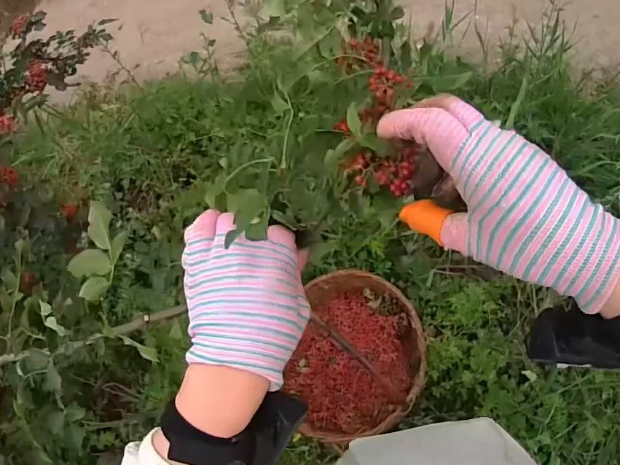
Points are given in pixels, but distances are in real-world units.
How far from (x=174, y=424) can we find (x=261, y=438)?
6.2 centimetres

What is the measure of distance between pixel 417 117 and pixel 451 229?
0.225 ft

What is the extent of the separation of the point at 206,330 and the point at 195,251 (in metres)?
0.054

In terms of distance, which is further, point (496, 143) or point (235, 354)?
point (235, 354)

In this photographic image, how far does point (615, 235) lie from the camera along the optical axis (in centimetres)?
20.2

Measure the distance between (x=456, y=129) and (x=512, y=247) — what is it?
6.7 centimetres

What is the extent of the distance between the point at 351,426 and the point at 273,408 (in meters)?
0.928

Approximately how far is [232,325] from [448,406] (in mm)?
1066

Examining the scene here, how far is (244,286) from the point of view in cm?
28.2

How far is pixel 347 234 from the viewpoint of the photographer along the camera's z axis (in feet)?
3.833

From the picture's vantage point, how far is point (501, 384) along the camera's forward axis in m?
1.062

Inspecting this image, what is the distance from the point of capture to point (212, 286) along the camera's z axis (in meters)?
0.286

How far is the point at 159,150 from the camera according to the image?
135.6 cm

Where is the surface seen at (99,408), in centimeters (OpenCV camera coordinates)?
(-69.4, 55.1, 125.8)

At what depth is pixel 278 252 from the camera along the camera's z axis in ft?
0.969

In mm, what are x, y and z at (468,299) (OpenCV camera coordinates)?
(398, 162, 1070)

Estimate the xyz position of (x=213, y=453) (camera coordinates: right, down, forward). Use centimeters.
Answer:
(-6.6, 14.5, 26.8)

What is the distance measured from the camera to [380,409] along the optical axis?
1125 mm

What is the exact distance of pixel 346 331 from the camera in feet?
3.863
